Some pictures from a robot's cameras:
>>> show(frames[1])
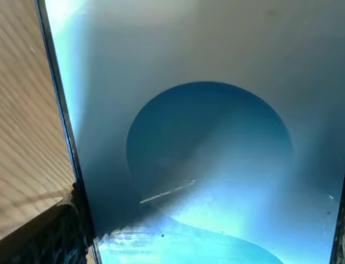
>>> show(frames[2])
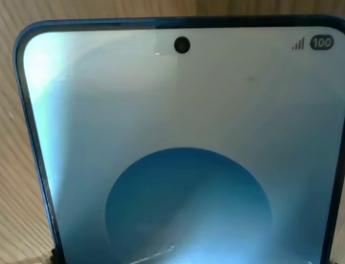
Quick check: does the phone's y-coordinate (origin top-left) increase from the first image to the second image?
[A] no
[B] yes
[B] yes
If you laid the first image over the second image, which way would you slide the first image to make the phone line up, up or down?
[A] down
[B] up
[A] down
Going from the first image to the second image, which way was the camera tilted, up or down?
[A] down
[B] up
[B] up
